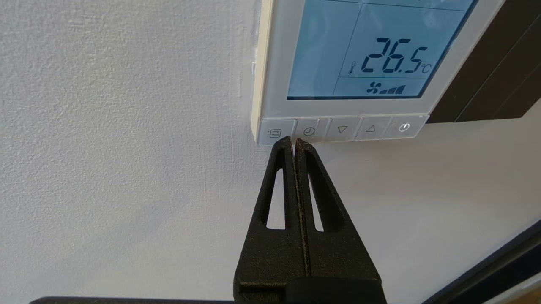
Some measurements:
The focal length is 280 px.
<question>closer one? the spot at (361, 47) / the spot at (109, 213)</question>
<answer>spot at (361, 47)</answer>
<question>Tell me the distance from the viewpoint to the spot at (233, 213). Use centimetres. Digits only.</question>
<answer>18</answer>
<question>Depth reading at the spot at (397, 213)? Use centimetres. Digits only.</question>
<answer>24</answer>
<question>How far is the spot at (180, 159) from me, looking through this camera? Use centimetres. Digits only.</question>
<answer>14</answer>
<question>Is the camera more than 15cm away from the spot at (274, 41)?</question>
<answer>no</answer>
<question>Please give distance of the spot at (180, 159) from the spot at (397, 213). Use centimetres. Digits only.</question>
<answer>19</answer>
